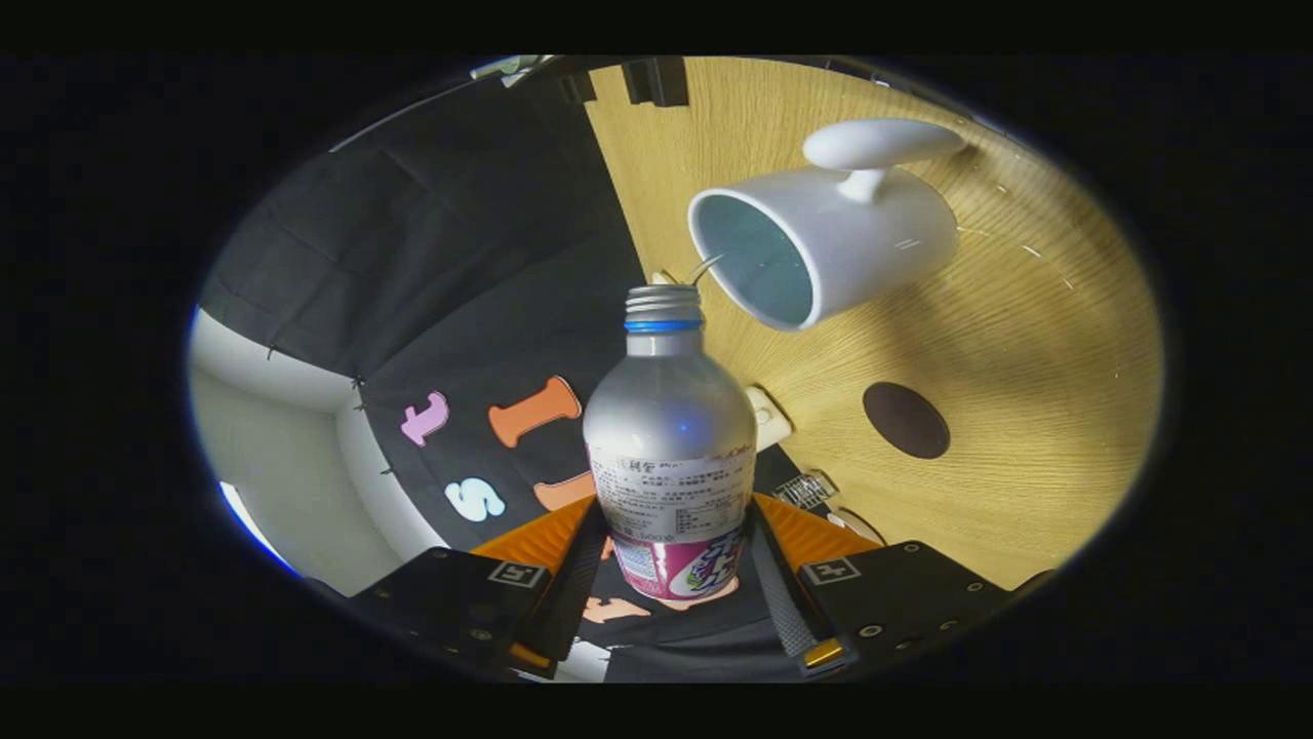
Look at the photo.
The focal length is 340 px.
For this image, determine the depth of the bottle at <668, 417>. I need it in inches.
Along the camera's viewing axis, the bottle at <668, 417> is 3.9in out.
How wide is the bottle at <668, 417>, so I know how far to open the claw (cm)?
In reality, the bottle at <668, 417> is 5.8cm wide.
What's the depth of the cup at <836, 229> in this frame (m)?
Along the camera's viewing axis, the cup at <836, 229> is 0.070m out.
